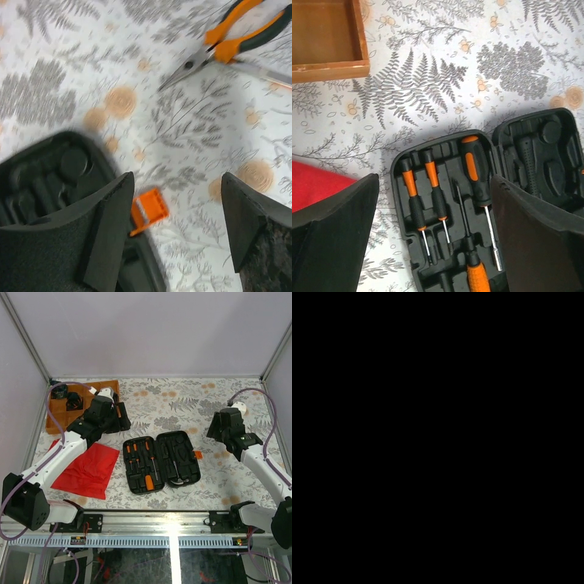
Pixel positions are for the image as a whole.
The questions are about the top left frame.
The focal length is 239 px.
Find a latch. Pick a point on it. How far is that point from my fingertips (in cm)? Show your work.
Where the fingertips would meet: pixel (176, 178), depth: about 14.9 cm
Latch: pixel (149, 209), depth: about 28.0 cm
Ahead = object depth - fingertip depth = 28.0 - 14.9 = 13.1 cm
Right of the fingertips: about -3.3 cm
Down from the fingertips: about 5.3 cm
Distance = sqrt(ahead^2 + right^2 + down^2) = sqrt(13.1^2 + (-3.3)^2 + 5.3^2) = 14.5 cm
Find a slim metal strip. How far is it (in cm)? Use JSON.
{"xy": [273, 77], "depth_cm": 26.1}
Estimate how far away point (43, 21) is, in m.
0.307
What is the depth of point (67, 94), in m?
0.302
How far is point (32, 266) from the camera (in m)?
0.054
